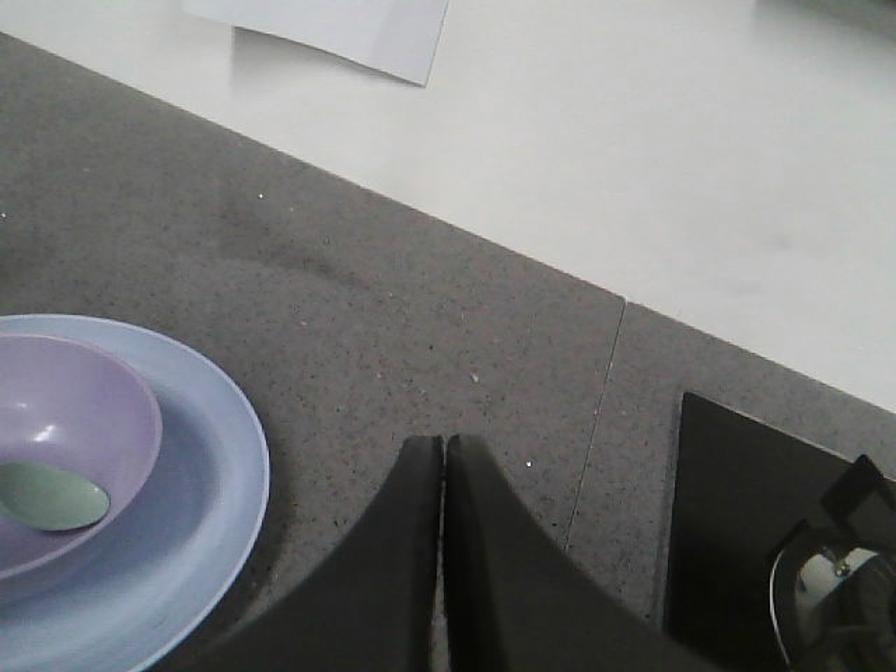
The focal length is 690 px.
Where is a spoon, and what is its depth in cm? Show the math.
Pixel: (48, 497)
Opposite edges: (54, 466), (54, 531)
Span in pixels = 531 - 466 = 65 px
Actual span ≈ 3.2 cm
Depth = focal length · actual span / span in pixels = 690 · 3.2 / 65 = 34.0 cm
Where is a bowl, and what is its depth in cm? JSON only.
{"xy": [79, 412], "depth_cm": 36.5}
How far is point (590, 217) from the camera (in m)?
0.622
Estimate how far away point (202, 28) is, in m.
0.651
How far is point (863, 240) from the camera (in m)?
0.556
